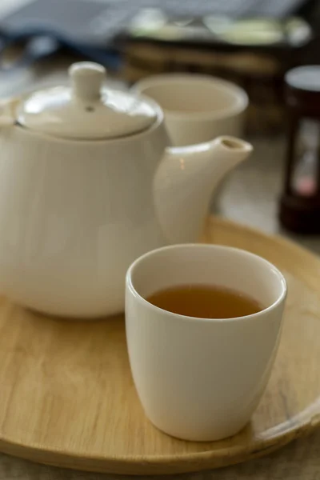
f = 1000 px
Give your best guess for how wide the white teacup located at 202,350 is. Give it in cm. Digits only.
7.1
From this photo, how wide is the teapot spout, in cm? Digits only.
3.4
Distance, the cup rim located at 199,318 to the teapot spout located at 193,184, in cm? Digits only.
12.8
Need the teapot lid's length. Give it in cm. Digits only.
7.5
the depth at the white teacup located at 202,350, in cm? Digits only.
45.3
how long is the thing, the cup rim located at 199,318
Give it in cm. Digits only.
7.6
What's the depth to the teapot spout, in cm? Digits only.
55.7
